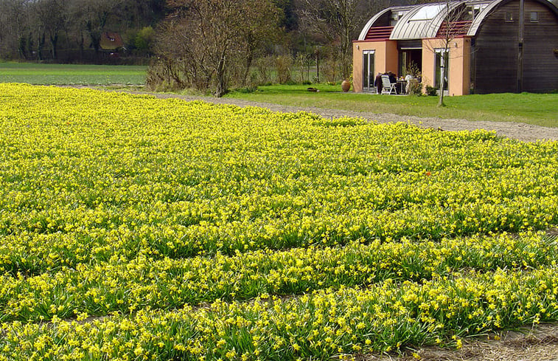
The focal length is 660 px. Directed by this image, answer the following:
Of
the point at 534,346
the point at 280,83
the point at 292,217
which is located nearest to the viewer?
the point at 534,346

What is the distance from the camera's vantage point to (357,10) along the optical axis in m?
79.8

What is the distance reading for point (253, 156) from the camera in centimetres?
1218

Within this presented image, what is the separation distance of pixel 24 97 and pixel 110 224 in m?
23.9

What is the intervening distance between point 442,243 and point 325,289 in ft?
5.18

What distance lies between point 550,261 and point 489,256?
57cm

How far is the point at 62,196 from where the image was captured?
9.09 m

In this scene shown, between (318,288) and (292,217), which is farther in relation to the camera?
(292,217)

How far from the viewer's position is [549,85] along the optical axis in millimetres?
34375

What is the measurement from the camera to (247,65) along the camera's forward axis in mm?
42219

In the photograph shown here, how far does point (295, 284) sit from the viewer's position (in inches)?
229

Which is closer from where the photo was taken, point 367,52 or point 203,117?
point 203,117

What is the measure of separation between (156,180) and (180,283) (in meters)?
4.64

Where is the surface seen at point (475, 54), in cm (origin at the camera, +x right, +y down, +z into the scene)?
(932, -599, 3156)

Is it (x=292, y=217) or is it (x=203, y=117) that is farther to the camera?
(x=203, y=117)

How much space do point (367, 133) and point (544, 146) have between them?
397cm

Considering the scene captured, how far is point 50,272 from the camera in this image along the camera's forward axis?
20.8 ft

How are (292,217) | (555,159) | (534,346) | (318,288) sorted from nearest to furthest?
(534,346), (318,288), (292,217), (555,159)

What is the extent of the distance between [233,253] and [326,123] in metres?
11.4

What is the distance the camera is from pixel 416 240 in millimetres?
7184

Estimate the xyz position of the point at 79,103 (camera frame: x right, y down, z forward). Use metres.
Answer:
(-7.89, -3.04, 26.31)

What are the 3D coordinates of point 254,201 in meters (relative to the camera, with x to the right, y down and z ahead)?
(-0.32, 0.28, 8.67)

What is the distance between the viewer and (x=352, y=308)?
198 inches
